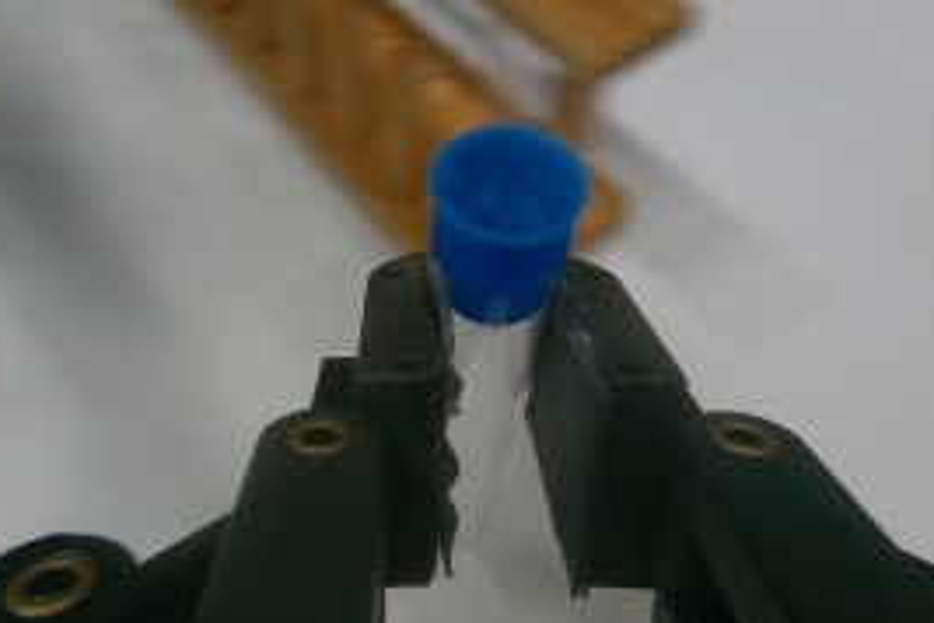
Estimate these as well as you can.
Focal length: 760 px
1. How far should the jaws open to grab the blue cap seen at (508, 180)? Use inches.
0.5 in.
